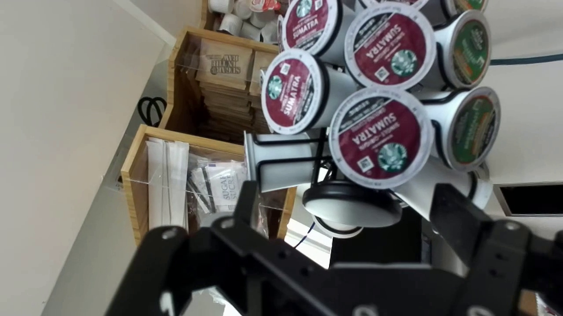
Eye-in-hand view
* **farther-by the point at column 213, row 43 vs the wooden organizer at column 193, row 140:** 2 in.
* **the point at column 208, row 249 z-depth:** 4 in.
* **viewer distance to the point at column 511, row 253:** 4 in.
